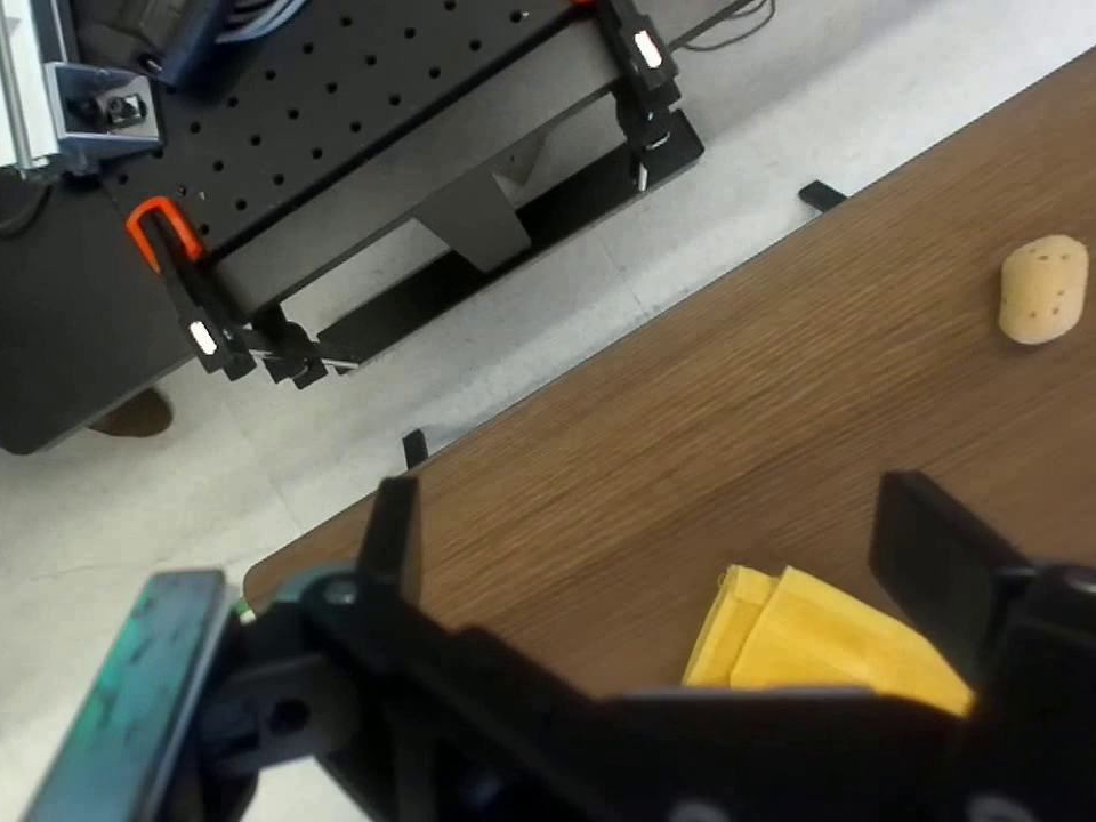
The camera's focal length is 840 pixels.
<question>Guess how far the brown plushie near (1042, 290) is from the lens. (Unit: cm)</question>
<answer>44.9 cm</answer>
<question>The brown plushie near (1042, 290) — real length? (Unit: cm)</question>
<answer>5.8 cm</answer>
